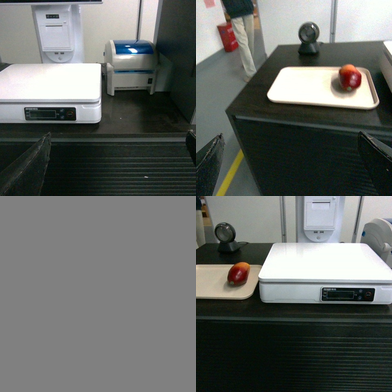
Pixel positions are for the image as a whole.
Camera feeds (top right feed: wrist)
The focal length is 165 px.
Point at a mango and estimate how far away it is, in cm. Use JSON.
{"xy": [349, 76], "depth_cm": 44.8}
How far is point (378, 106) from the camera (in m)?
0.41
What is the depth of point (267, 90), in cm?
55.2
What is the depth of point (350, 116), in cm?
39.9
